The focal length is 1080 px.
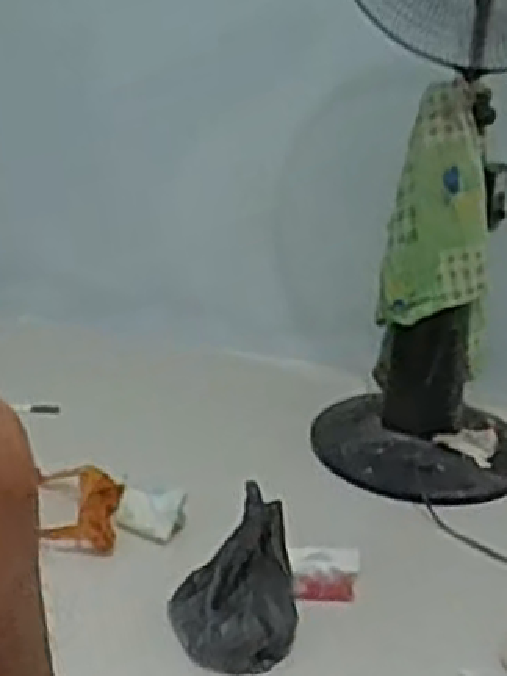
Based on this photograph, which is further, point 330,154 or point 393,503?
point 330,154

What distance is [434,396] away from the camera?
1838 mm

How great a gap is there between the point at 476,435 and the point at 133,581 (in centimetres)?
67.3

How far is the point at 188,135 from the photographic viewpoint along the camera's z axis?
2.13m

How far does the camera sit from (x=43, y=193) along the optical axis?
221.8cm

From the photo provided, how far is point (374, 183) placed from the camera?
1.97 metres

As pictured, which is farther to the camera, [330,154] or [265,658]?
[330,154]

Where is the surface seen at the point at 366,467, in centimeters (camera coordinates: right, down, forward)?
(19.8, 22.6, 188.0)

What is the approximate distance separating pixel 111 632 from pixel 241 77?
42.30 inches

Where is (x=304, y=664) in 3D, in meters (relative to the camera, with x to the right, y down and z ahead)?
(0.065, 0.419, 1.373)

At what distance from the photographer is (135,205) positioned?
219.6cm

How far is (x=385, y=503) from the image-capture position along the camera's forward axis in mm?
1825

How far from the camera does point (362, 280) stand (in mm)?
2048

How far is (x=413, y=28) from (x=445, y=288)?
39.3 centimetres

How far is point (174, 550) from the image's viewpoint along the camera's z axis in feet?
5.21

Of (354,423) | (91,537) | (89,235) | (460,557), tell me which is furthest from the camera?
(89,235)

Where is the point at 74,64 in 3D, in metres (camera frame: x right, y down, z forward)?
(-0.345, -0.525, 2.118)

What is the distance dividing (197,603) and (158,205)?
3.271 ft

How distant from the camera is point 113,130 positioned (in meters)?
2.16

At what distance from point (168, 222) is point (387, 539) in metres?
0.79

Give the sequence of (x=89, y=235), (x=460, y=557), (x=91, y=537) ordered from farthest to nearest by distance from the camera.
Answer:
(x=89, y=235), (x=460, y=557), (x=91, y=537)

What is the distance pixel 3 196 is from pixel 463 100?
1.00 metres

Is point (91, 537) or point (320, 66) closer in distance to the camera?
point (91, 537)
